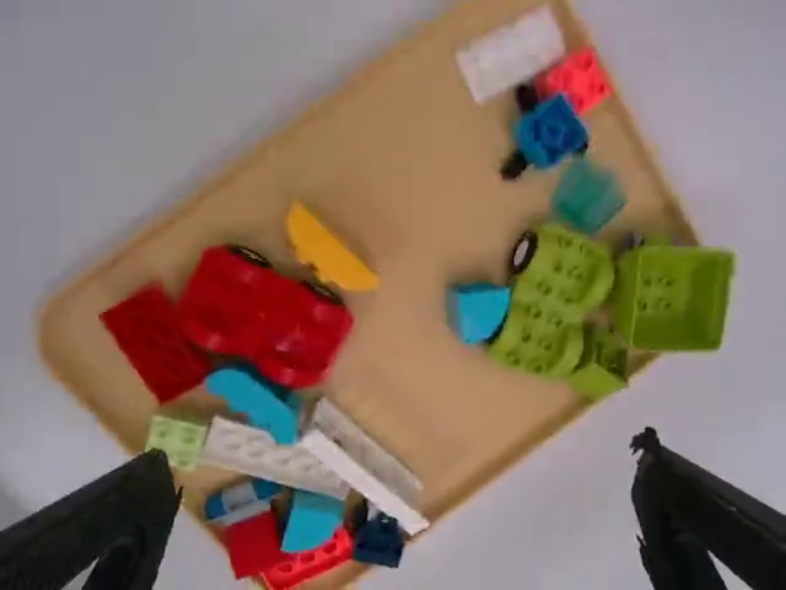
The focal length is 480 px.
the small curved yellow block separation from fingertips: 191 millimetres
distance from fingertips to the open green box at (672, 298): 275 millimetres
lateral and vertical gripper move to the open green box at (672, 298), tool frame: 172 millimetres to the right and 61 millimetres down
